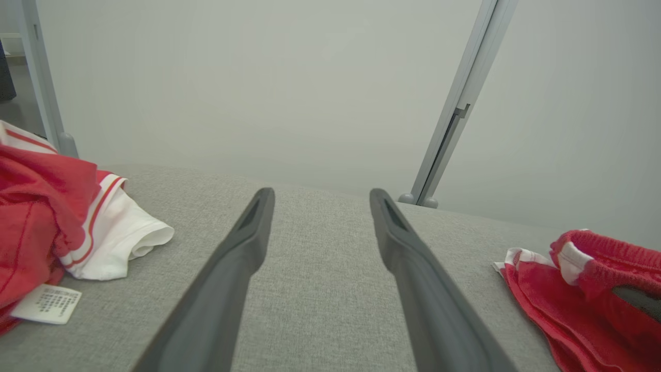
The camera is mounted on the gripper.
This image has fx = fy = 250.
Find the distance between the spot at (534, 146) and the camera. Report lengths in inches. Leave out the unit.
24.6
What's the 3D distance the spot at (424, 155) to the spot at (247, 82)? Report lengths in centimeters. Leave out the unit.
46.9
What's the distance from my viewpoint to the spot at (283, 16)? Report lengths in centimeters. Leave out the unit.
51.9
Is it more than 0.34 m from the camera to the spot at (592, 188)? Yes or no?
yes
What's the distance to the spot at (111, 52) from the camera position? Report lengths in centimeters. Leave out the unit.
55.4
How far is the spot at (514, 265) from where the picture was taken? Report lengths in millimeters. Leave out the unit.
264
